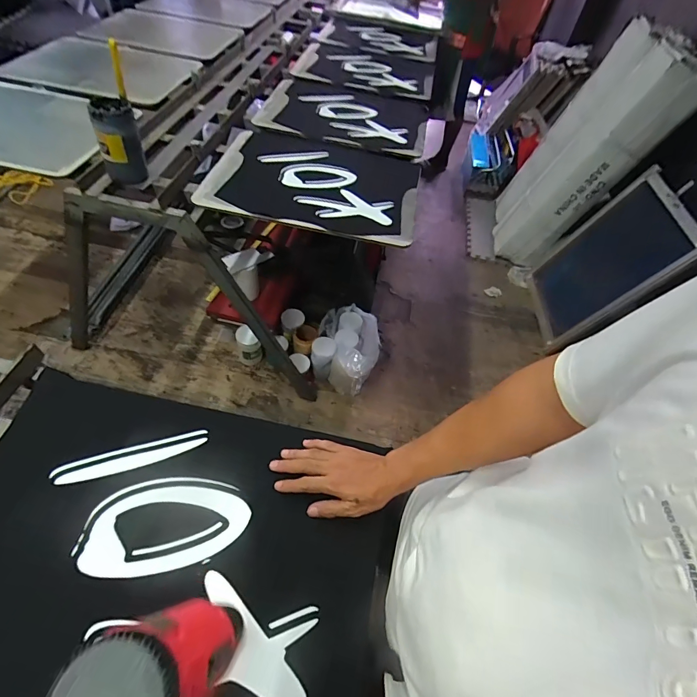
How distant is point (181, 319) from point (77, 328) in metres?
0.373

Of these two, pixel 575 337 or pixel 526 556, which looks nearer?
pixel 526 556

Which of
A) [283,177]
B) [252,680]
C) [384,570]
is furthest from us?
[283,177]

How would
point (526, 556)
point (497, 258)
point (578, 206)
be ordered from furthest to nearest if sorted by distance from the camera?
point (497, 258), point (578, 206), point (526, 556)

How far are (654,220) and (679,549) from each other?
1687 millimetres

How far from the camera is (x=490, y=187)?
234.5 cm

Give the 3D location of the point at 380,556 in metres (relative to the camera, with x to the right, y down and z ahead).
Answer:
(0.047, 0.301, 0.564)

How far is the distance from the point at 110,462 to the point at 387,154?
1073 mm

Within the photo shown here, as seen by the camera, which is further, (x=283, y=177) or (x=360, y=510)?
(x=283, y=177)

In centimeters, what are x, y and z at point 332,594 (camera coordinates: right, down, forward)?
(-2.2, 34.0, 53.8)

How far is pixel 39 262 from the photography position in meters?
1.783

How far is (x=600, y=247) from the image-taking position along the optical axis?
5.305 feet

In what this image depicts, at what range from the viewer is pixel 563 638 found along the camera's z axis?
229 millimetres

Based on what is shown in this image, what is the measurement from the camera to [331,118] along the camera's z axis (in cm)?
132.3

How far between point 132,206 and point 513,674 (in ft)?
3.591

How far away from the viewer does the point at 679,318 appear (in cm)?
27.4

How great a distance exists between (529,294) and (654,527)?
6.485 feet

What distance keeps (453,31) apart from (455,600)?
8.424 feet

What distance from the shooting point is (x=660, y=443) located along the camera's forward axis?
0.681 ft

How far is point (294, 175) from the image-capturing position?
1.069 metres

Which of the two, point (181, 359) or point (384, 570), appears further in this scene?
point (181, 359)

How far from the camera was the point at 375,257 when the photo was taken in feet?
6.142

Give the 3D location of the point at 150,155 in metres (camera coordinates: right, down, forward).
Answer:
(-0.595, -0.580, 1.169)
